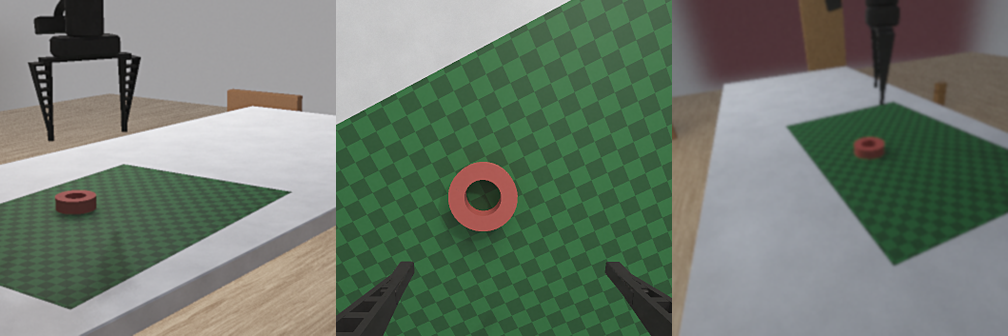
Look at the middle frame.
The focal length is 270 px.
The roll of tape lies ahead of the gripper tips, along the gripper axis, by 9.1cm.
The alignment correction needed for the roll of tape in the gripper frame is 1.7cm left and 0.0cm up.
